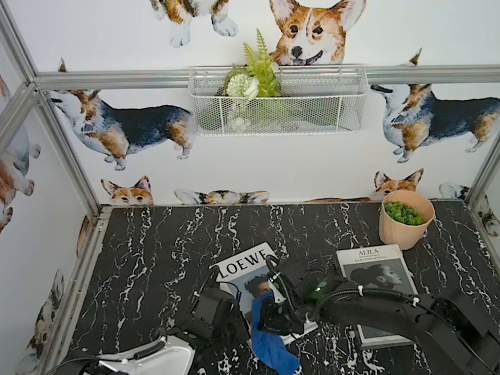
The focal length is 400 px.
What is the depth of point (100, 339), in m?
0.96
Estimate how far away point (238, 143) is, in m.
1.12
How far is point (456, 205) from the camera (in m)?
1.26
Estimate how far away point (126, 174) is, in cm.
118.4
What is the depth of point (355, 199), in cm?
129.3
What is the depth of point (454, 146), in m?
1.13
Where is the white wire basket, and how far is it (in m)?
(312, 98), 0.855 m
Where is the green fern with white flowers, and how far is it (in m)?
(258, 78), 0.832 m
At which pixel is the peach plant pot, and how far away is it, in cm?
(405, 216), 105.7 cm
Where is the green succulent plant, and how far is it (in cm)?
(403, 213), 106.2 cm
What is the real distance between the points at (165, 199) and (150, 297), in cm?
36.6
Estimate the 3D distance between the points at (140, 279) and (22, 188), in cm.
35.4
